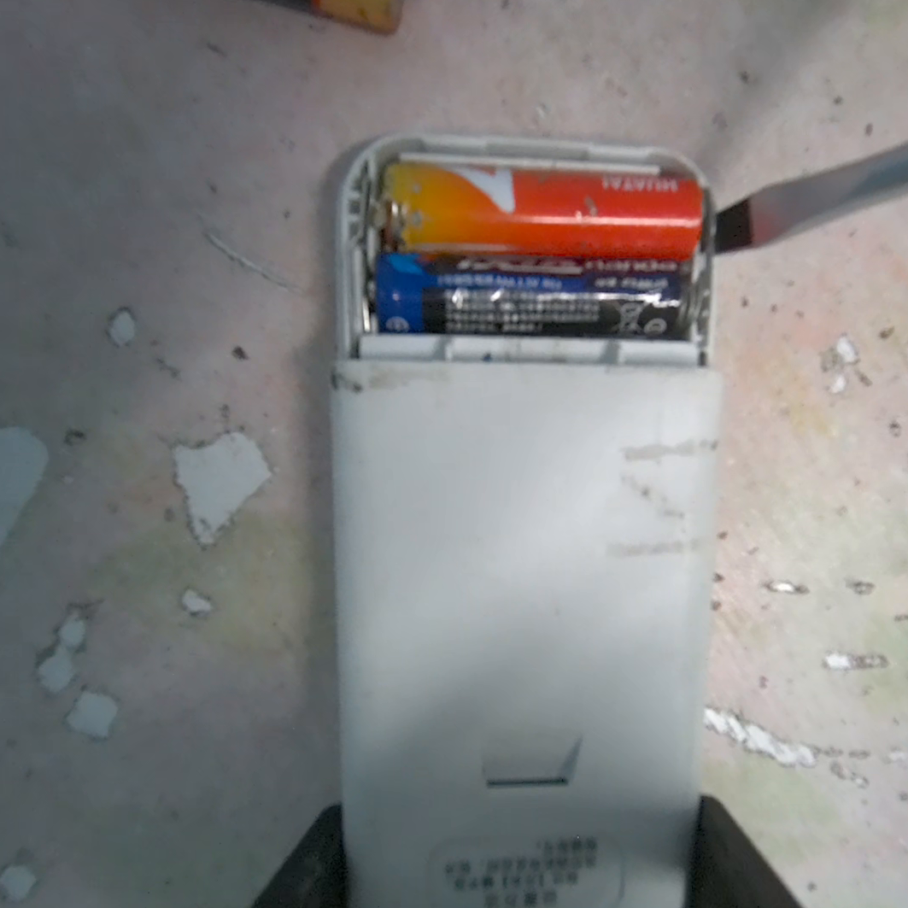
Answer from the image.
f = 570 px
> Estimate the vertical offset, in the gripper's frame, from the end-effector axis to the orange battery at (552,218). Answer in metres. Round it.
0.08 m up
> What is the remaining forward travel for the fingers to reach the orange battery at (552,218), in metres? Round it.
approx. 0.02 m
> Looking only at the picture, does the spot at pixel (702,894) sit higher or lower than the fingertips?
lower
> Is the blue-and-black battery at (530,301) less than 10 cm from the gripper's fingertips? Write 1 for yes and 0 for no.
1
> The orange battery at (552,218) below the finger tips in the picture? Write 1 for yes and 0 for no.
0
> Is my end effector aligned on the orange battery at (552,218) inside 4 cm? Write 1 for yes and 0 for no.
0
